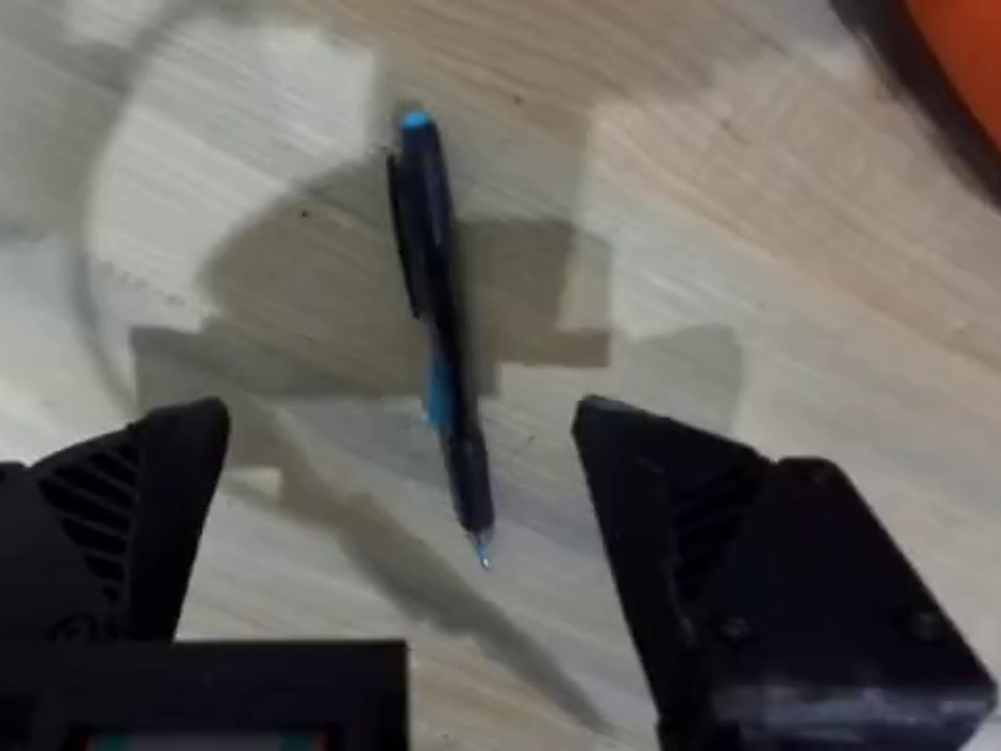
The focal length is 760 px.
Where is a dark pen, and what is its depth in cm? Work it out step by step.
Pixel: (438, 334)
Edges: (407, 112), (468, 533)
Span in the image = √((468 - 407)² + (533 - 112)²) = 425 px
Real span ≈ 13.1 cm
Distance from the camera = focal length × real span / span in the image = 760 × 13.1 / 425 = 23.4 cm
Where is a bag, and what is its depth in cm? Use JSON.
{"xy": [995, 59], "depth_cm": 16.2}
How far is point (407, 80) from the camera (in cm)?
20.1
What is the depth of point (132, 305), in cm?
22.8
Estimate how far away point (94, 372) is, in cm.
23.7
